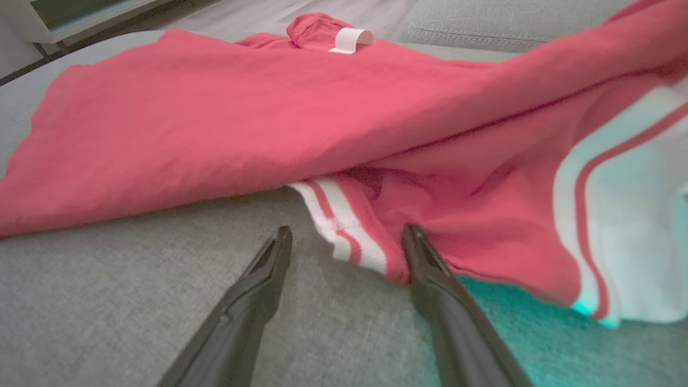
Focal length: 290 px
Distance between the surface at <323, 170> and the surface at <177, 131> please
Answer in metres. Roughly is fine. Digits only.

0.08

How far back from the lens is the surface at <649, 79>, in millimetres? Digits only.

90

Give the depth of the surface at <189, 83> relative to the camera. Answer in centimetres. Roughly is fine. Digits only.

16

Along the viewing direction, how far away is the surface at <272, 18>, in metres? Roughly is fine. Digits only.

1.64

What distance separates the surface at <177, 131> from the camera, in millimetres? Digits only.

133

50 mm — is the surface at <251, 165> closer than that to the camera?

no

